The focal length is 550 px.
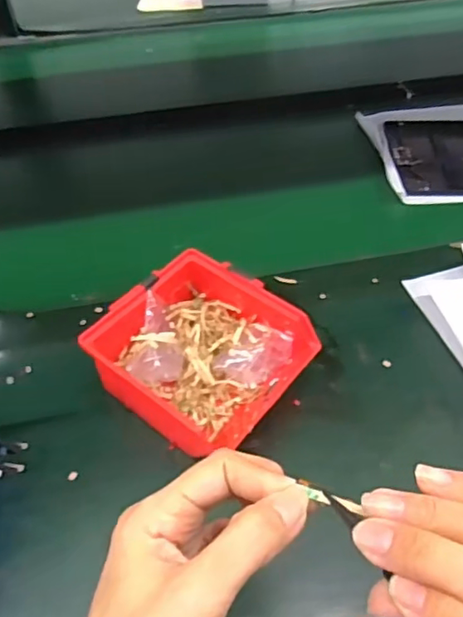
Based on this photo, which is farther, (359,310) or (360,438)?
(359,310)

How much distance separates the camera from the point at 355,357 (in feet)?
1.507

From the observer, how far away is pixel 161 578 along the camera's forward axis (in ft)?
0.678

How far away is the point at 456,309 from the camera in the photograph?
45.9cm

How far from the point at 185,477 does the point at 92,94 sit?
3.133 ft

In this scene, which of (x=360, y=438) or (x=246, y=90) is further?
(x=246, y=90)

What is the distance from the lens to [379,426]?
0.422 metres

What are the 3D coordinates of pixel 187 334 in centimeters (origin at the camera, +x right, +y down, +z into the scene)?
(-3.4, 2.0, 43.8)

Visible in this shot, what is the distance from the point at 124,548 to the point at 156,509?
0.018 metres

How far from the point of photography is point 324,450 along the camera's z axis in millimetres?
414

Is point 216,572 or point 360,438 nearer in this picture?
point 216,572

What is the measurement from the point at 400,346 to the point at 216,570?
309mm

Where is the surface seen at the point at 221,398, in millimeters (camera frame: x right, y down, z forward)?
(-7, 69, 430)

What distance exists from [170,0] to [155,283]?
32.04 inches

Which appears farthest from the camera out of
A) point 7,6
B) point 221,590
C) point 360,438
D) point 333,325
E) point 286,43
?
point 286,43

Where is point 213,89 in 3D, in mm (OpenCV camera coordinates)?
(-40, -497, 1217)

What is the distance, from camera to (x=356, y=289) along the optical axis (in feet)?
1.650

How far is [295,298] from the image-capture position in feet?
1.642

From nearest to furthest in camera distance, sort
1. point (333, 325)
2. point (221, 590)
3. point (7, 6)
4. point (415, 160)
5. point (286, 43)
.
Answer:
point (221, 590) < point (333, 325) < point (415, 160) < point (7, 6) < point (286, 43)

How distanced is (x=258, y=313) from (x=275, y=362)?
41 mm

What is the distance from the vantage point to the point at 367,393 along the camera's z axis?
440 millimetres

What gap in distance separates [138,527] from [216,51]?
1.121 metres

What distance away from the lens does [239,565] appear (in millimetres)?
197
